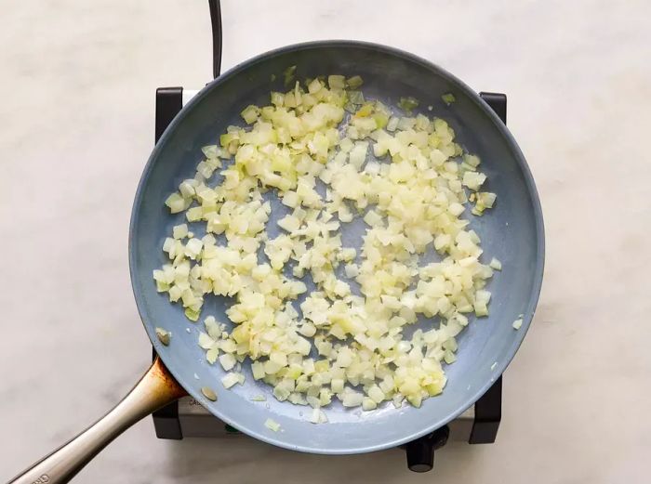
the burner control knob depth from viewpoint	82.3 cm
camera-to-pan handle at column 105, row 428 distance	76.7 cm
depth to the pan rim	82.5 cm
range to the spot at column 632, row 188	92.1 cm
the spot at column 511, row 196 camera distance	84.1 cm
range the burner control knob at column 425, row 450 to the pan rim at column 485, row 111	24.3 cm
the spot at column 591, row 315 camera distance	91.3 cm
